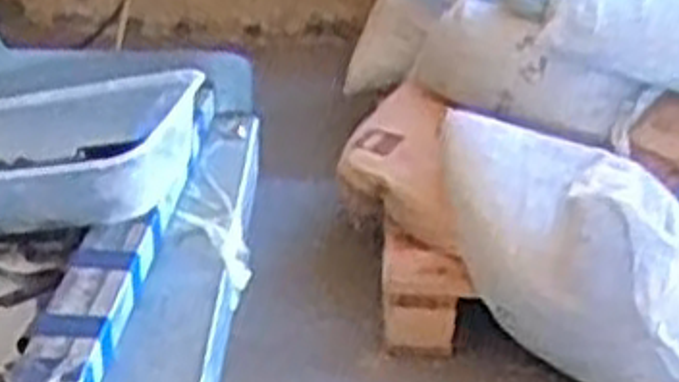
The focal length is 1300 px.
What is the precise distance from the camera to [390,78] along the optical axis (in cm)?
253.3

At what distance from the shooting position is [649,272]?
1.900 meters

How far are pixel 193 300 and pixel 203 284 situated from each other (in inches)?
0.59

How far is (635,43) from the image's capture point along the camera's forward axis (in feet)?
6.992

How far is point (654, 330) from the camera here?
6.334 feet

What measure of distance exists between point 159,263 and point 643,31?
1.657 meters

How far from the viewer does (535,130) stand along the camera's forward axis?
2.130 metres

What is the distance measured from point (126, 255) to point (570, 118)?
163.3 cm

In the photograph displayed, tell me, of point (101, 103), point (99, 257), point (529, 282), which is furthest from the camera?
point (529, 282)

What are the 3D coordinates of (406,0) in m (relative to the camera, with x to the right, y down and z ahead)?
(0.121, -0.353, 2.477)

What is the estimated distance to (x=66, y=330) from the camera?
0.534 m

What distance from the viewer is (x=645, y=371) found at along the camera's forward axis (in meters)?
1.969

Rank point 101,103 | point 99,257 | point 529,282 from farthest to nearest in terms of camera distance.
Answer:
1. point 529,282
2. point 101,103
3. point 99,257

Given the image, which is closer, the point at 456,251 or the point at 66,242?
the point at 66,242

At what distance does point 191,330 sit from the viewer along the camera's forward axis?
570 mm

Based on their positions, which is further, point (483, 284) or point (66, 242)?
point (483, 284)

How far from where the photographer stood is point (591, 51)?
2.040 meters

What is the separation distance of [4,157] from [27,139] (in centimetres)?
1.6

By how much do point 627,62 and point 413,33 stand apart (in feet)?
1.491

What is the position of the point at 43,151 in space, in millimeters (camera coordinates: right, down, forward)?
(-161, -22, 697)

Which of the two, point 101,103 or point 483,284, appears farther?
point 483,284

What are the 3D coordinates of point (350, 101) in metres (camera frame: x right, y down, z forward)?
(0.019, -0.180, 2.653)

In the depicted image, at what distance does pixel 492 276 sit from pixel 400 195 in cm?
23.4
